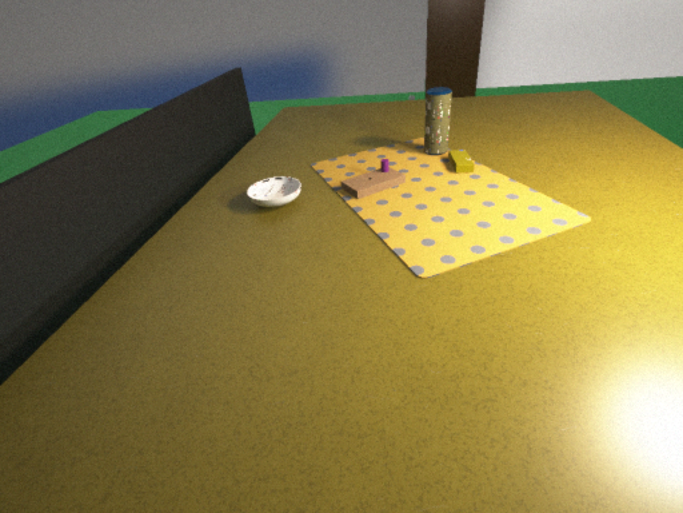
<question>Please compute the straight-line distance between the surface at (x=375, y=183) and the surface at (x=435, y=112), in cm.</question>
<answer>About 22.4 cm.</answer>
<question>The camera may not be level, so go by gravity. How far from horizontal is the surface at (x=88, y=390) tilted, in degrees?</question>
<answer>About 0°.</answer>
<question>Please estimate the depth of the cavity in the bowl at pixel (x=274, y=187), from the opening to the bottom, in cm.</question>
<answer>About 2.4 cm.</answer>
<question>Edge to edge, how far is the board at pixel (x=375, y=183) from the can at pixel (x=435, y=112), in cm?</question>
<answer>About 13.0 cm.</answer>
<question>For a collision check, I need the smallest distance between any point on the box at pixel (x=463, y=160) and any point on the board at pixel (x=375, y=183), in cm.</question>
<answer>About 10.7 cm.</answer>
